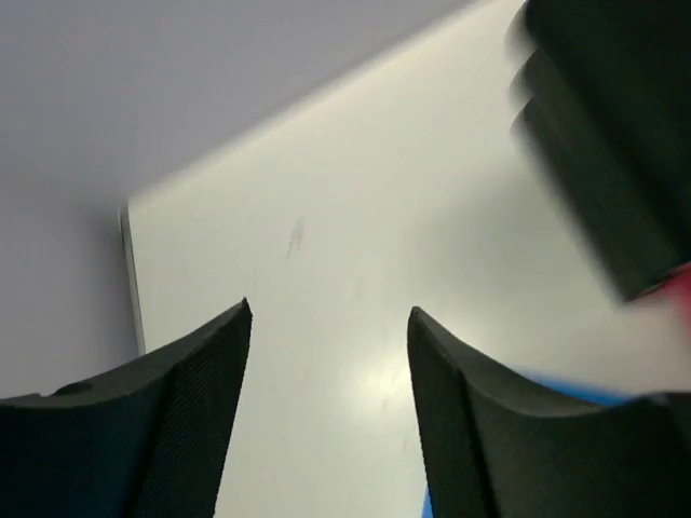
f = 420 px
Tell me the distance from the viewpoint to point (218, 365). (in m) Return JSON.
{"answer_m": 0.111}
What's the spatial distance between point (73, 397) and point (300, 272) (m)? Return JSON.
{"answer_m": 0.416}
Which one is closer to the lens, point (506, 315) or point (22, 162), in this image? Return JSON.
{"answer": "point (506, 315)"}
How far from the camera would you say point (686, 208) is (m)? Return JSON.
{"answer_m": 0.207}
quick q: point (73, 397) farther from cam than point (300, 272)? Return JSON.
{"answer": false}
